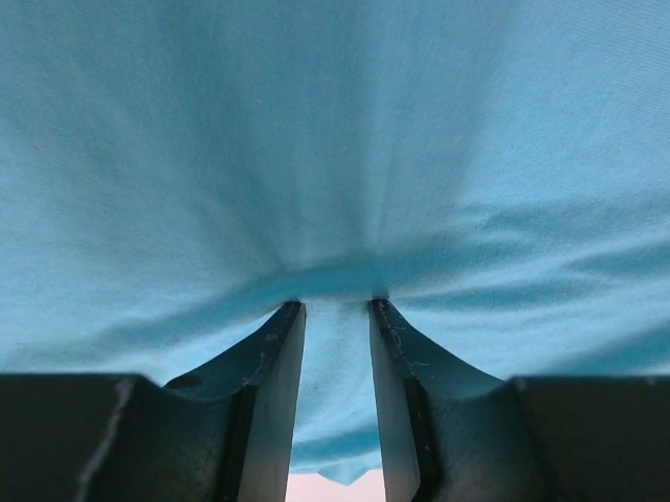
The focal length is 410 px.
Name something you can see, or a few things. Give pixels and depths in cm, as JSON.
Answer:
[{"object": "teal cloth", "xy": [335, 157], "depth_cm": 10.8}]

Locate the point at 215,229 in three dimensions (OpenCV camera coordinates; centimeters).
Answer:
(-3.7, -0.6, 12.3)

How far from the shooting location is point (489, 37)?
88 mm

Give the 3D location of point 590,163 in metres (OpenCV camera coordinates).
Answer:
(0.071, -0.024, 0.115)

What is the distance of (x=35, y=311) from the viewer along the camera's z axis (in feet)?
0.478

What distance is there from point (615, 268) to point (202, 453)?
155mm

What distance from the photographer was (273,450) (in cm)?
7.9

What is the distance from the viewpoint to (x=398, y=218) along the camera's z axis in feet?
0.408

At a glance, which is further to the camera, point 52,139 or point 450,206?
point 450,206

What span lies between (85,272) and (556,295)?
16.9 cm

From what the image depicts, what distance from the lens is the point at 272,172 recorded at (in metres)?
0.110

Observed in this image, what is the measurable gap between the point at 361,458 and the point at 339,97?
22.7 centimetres

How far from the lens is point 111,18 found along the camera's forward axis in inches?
3.20

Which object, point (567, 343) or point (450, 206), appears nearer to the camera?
point (450, 206)

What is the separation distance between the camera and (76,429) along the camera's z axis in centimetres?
3.2

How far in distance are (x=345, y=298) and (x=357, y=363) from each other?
0.048 meters

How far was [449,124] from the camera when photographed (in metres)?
0.103

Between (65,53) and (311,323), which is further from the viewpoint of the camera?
(311,323)
